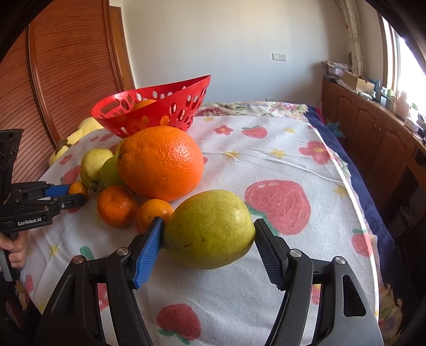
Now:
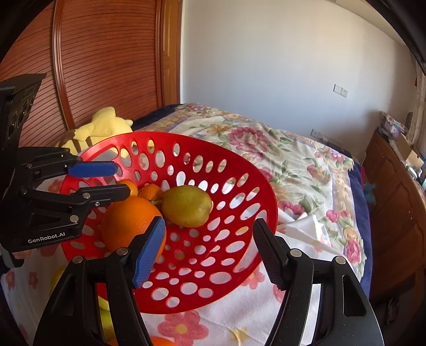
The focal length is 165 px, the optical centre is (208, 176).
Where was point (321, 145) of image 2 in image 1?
[273, 102]
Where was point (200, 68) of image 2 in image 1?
[152, 79]
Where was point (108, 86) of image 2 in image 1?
[82, 106]
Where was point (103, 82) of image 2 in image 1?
[78, 102]
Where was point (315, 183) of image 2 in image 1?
hidden
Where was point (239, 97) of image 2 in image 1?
hidden
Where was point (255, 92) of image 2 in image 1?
hidden
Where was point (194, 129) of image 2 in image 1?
hidden
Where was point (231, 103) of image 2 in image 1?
hidden
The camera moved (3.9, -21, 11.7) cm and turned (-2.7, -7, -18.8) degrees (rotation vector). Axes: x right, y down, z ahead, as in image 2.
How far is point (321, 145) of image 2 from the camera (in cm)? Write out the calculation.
Match in image 1: (273, 102)
Lens distortion: too large to triangulate
Depth ≈ 95.2 cm
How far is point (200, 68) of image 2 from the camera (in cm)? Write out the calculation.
Match in image 1: (152, 79)
Lens distortion: too large to triangulate
Depth ≈ 176.3 cm
